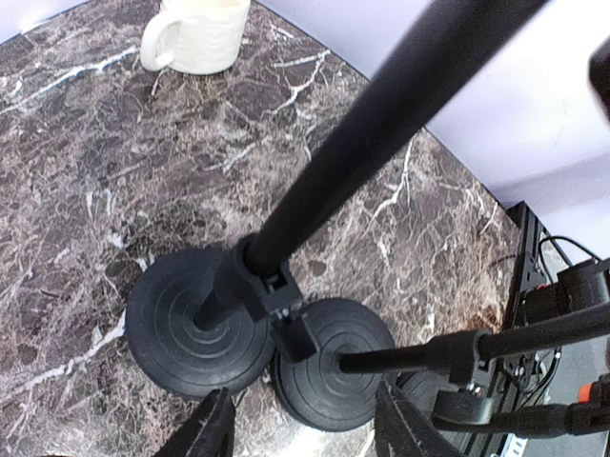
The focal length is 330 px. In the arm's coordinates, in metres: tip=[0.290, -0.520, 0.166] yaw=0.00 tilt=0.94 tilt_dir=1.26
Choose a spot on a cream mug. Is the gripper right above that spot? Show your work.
Cream mug: pixel (193, 37)
Going straight down, the gripper lands at: (225, 388)
Gap right in the picture ~ -0.075 m
Gap up in the picture ~ 0.302 m
Picture right, in the arm's axes = (cos(yaw), sin(yaw)) = (cos(0.00), sin(0.00)) = (1.000, 0.000)
Picture up, in the arm's axes = (-sin(yaw), cos(yaw)) = (0.000, 1.000)
Move = gap right * picture right + gap up * picture up = -0.075 * (1.000, 0.000) + 0.302 * (0.000, 1.000) = (-0.075, 0.302) m
New position = tip + move = (0.290, -0.520) + (-0.075, 0.302) = (0.215, -0.218) m
Distance to move = sqrt((-0.075)**2 + 0.302**2) = 0.311 m
Lined up (within 0.02 m)? 0.311 >= 0.02, so no
